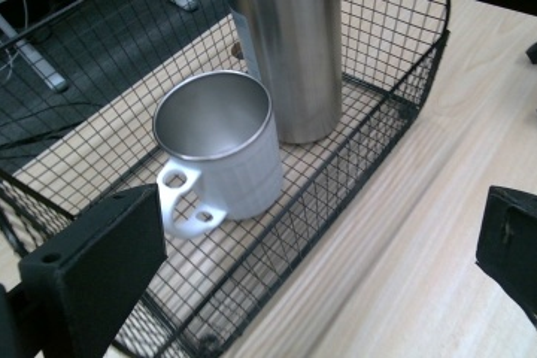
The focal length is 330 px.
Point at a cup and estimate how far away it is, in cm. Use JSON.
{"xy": [212, 121], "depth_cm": 28.2}
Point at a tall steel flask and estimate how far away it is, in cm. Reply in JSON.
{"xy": [290, 29], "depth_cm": 23.2}
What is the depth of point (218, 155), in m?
0.210
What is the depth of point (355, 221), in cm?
29.6
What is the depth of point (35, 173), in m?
0.363
